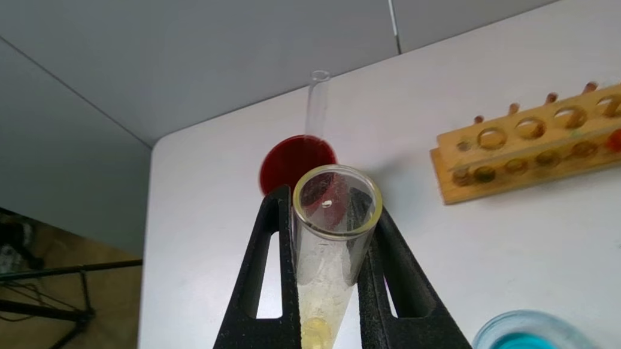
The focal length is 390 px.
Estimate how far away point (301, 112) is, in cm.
53.2
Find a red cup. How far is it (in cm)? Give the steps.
Pixel: (302, 153)
Edge pixels: (259, 182), (325, 142)
Span in pixels = sqrt((325 - 259)^2 + (182 - 142)^2) = 77 px
Real span ≈ 7.9 cm
Depth = focal length * real span / span in pixels = 390 * 7.9 / 77 = 40.0 cm
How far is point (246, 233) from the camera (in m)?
0.495
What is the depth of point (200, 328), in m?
0.470
